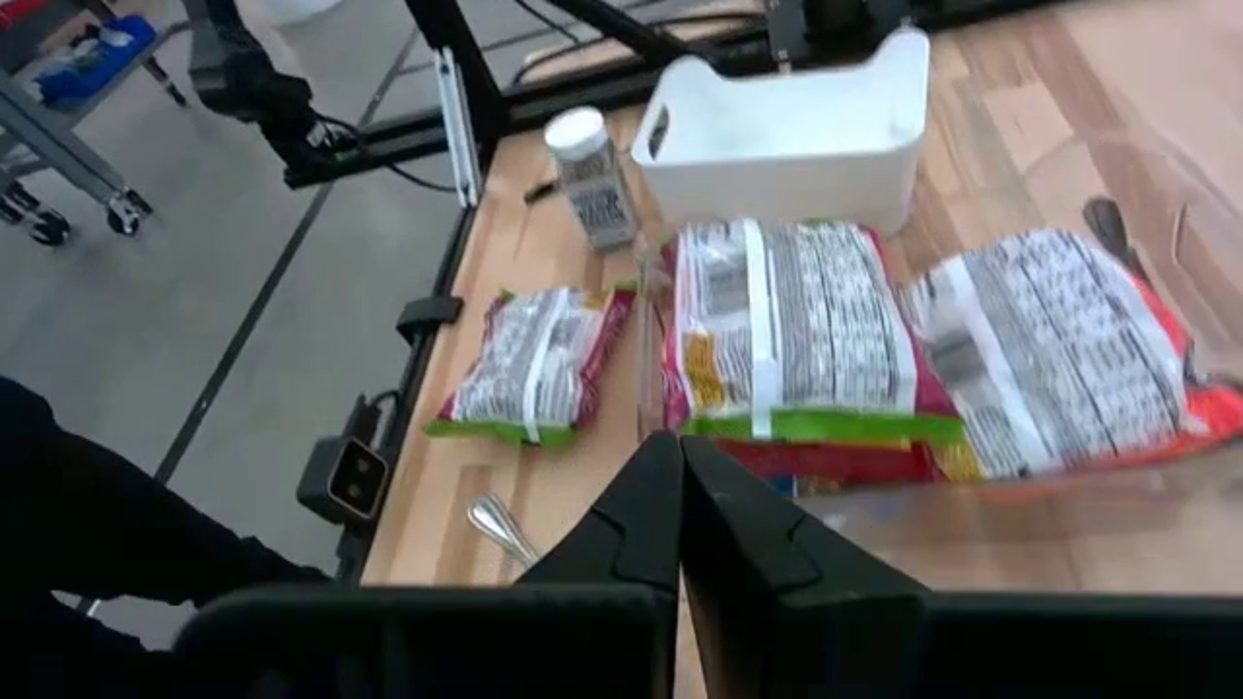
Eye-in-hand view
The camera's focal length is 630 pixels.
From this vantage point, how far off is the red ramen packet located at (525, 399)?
39.5cm
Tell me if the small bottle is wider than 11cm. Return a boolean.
false
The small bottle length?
11.1cm
